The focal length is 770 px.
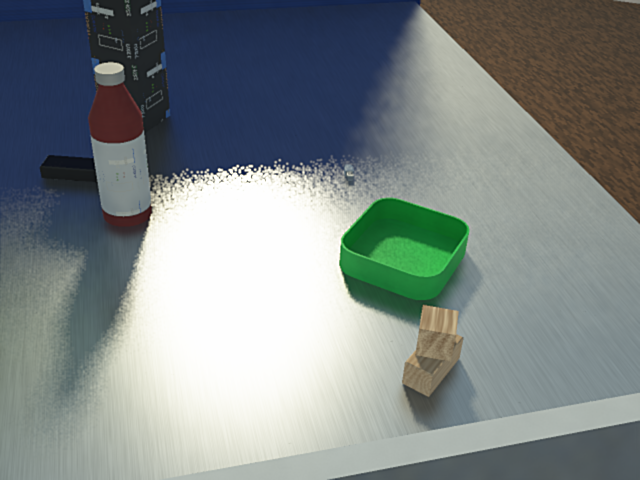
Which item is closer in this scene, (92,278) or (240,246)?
(92,278)

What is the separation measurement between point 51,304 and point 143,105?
0.376 m

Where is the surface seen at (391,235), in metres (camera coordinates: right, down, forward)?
(0.085, -0.005, 0.911)

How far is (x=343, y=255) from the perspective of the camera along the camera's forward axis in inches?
33.27

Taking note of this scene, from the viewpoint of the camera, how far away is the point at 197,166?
102.6cm

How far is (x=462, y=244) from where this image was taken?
85.9 centimetres

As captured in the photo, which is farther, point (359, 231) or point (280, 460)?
point (359, 231)

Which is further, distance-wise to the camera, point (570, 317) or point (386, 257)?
point (386, 257)

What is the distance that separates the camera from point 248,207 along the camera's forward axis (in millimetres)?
952

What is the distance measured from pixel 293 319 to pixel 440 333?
16.7cm

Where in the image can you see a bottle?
[119, 150]

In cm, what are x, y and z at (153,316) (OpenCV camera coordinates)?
(-17.0, 7.8, 78.5)

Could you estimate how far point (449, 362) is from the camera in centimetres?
72.7

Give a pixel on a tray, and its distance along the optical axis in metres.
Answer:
[404, 248], 0.891 metres

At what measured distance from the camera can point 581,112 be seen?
2597mm

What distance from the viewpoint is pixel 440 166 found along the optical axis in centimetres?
105.2

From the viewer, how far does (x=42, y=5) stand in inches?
55.60

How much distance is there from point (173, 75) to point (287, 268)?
53.6 centimetres

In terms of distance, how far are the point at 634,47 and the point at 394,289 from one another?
2.681 metres
